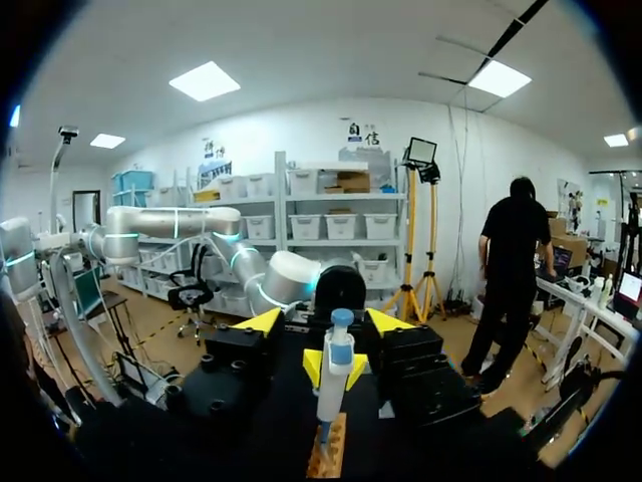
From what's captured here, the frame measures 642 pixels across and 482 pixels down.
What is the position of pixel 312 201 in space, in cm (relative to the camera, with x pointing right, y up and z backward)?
(-14.0, 36.5, -232.4)

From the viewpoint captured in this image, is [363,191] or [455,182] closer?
[363,191]

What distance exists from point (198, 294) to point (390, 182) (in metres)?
2.353

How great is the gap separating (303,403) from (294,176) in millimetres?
1759

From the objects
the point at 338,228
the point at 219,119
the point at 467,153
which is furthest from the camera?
the point at 219,119

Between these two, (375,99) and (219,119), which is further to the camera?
(219,119)

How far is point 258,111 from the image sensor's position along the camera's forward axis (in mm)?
2363

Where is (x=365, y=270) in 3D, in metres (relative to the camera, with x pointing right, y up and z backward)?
(0.374, -0.334, -1.916)

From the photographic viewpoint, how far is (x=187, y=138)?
253.6 centimetres

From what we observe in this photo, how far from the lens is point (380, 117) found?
7.224ft

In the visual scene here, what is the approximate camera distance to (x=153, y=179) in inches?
105.71

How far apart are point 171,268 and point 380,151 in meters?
3.005

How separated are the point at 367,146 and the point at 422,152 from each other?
0.866m

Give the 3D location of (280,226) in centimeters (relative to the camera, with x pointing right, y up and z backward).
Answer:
(-41.9, 7.4, -195.3)

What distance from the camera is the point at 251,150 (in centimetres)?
242.4

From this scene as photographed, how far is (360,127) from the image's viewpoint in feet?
7.365

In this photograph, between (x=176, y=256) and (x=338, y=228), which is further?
(x=176, y=256)

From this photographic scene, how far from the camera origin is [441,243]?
2269mm

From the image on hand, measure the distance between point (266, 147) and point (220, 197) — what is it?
2.845 feet

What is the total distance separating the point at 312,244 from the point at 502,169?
2.729 metres

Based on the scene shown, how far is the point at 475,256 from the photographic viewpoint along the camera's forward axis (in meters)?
2.227

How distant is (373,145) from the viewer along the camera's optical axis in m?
2.251

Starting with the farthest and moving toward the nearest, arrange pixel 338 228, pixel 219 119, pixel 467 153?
pixel 219 119, pixel 467 153, pixel 338 228
